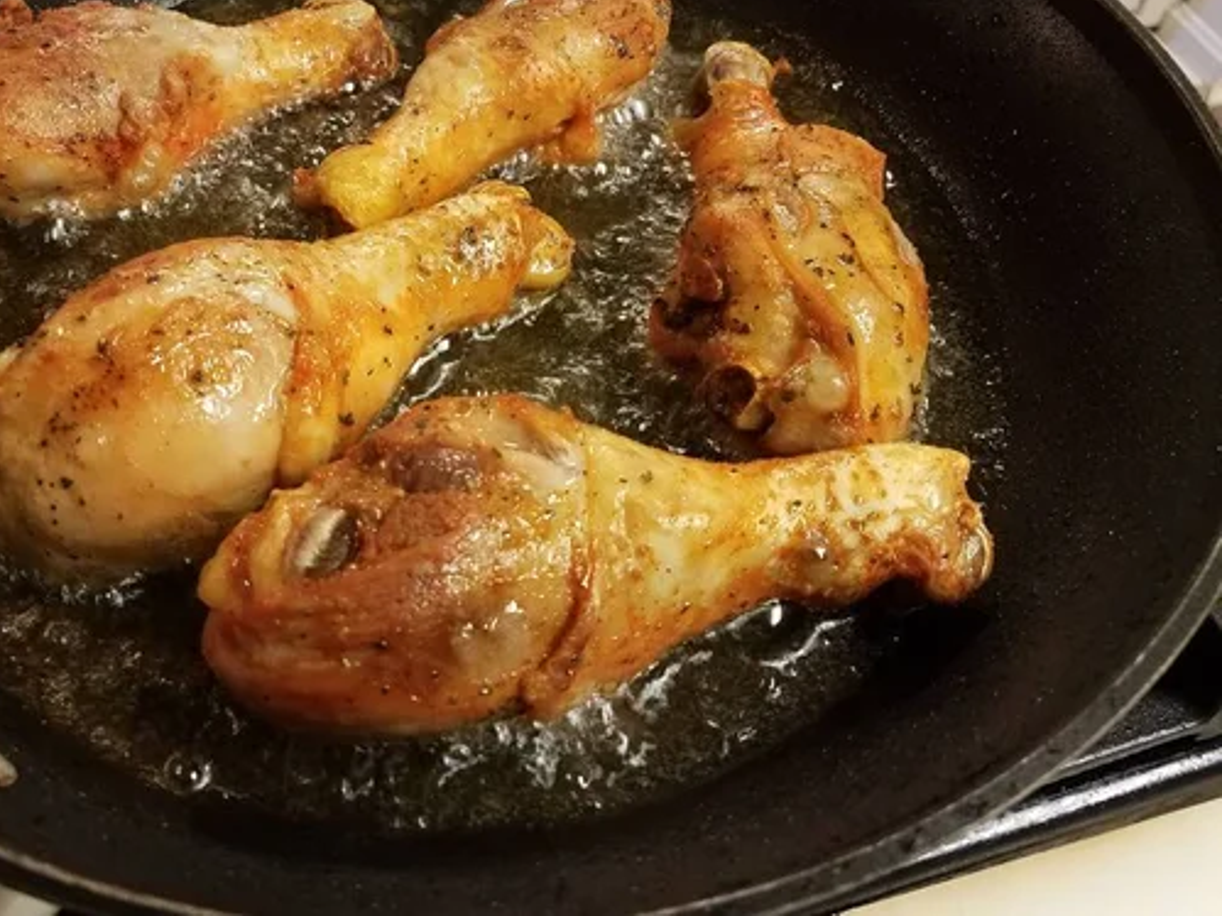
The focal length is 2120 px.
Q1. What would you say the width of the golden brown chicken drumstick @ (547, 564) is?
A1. Roughly 5.1cm

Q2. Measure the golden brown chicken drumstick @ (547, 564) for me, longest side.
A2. Roughly 13.0cm

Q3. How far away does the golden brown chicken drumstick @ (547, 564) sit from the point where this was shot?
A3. Roughly 35.3cm

